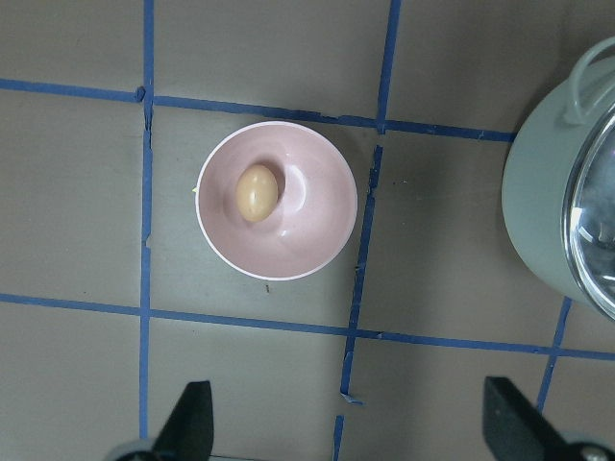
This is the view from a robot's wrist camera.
Taking depth into account, the egg seen at [257, 192] and point [542, 402] are 0.426 m apart.
Depth-wise, of point [582, 233] and point [561, 353], the nearer is point [582, 233].
The estimated depth of point [167, 303] from the camera is 0.509 m.
The direct distance between point [167, 303] and point [122, 204] works out to 0.122 m.
